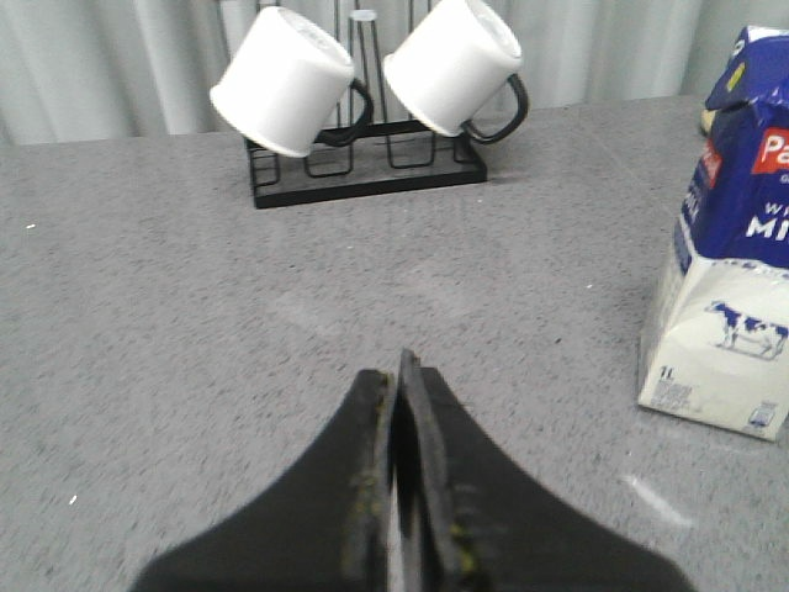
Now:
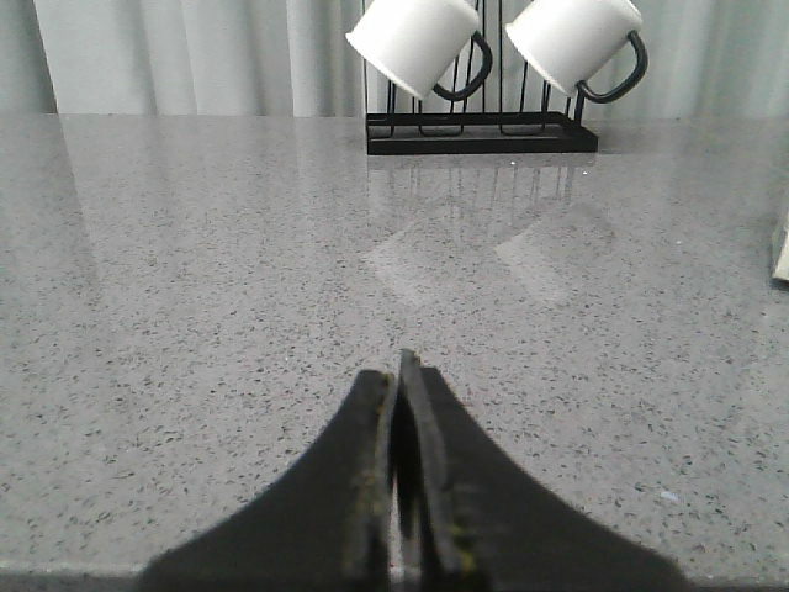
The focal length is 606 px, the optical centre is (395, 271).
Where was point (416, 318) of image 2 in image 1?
hidden
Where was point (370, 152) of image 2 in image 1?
[258, 205]
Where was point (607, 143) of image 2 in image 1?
[497, 165]
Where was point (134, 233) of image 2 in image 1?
[6, 395]
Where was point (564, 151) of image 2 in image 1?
[454, 182]
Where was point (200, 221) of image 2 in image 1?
[77, 361]
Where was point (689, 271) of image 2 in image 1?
[563, 391]
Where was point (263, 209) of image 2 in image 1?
[144, 328]
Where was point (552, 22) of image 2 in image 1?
[431, 74]
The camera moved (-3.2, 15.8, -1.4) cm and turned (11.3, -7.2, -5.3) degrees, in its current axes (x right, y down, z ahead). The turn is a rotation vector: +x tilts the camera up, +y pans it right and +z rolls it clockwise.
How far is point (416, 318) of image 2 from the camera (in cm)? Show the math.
Same point in image 1: hidden, so can't triangulate
Depth by eye: about 30.7 cm
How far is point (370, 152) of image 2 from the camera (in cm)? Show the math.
Same point in image 1: (258, 205)
Lens distortion: small
Corrected for the turn = (258, 205) rotated by (-11.3, 7.2, 5.3) degrees = (338, 316)
Disparity in y = 316 - 152 = 164 px
Pixels from centre = 316 - 271 = 45 px
Depth = (focal length * move down - pixels from centre * move ahead) / disparity = (606 * 15.8 - 45 * (-1.4)) / 164 = (9574.8 - (-63)) / 164 = 9637.8 / 164 = 58.8 cm
